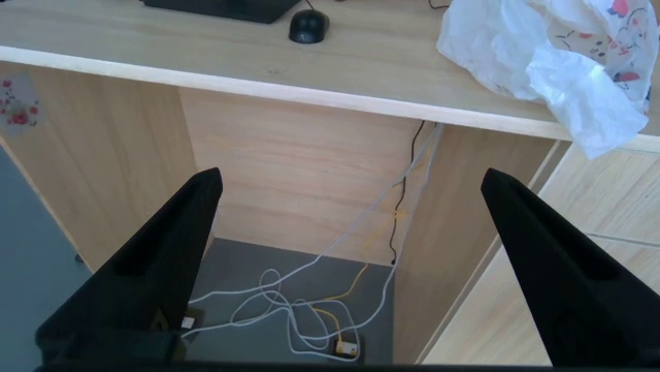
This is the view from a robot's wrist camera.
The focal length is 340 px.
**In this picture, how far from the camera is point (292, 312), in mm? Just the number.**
1125

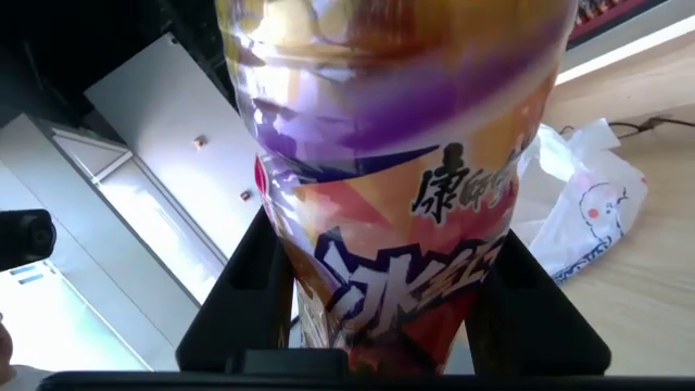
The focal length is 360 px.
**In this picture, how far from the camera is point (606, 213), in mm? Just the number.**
407

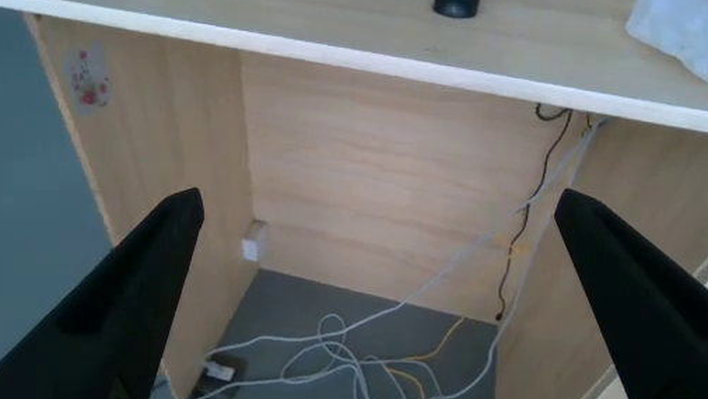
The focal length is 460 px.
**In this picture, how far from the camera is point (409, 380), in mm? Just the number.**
1133

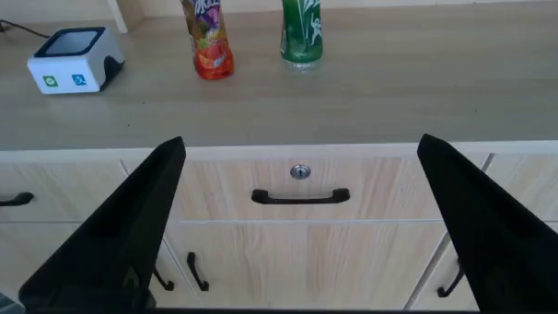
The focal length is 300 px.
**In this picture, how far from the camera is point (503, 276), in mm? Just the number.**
73

